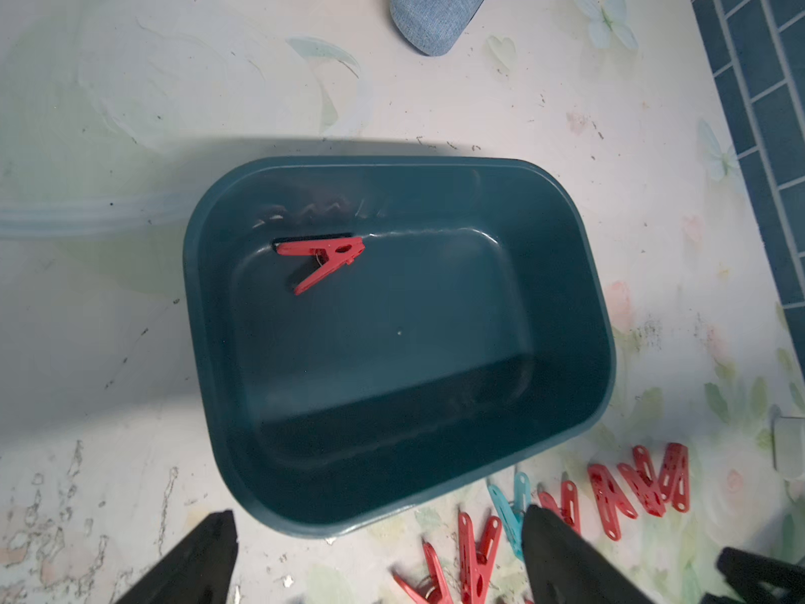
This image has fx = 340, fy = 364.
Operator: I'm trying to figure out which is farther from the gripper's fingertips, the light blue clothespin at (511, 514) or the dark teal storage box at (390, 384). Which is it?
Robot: light blue clothespin
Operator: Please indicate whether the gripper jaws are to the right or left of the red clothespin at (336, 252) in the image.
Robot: right
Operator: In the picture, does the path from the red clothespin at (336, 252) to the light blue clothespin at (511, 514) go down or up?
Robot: down
